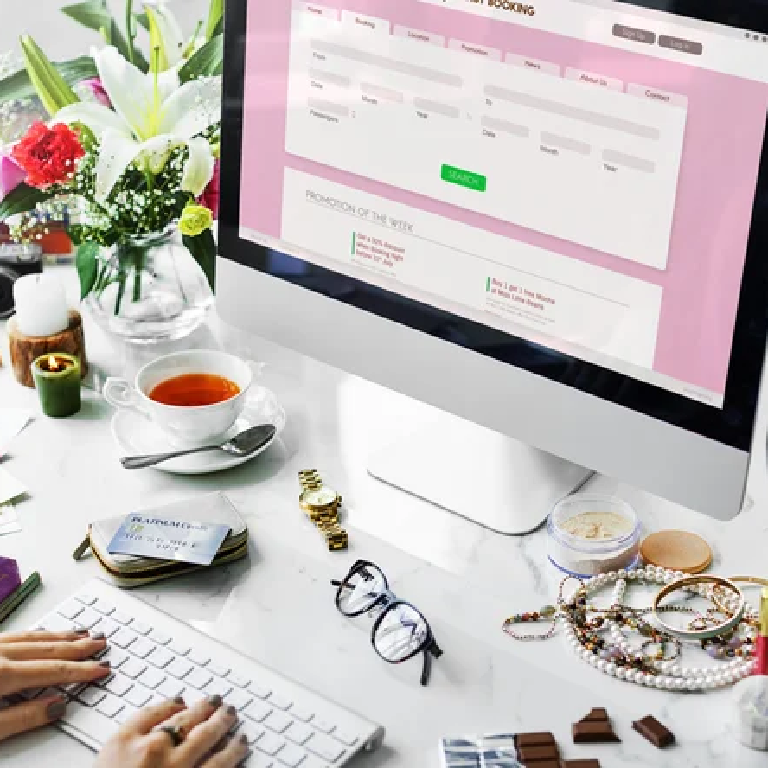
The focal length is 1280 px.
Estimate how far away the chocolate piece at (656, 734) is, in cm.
100.1
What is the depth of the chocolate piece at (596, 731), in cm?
100.3
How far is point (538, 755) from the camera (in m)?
0.980
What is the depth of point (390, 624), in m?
1.125
